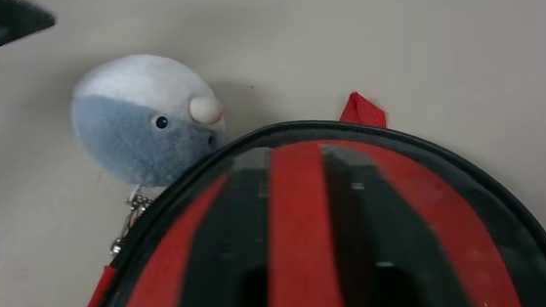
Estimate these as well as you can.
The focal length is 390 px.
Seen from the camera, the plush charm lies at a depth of 6.9 inches.
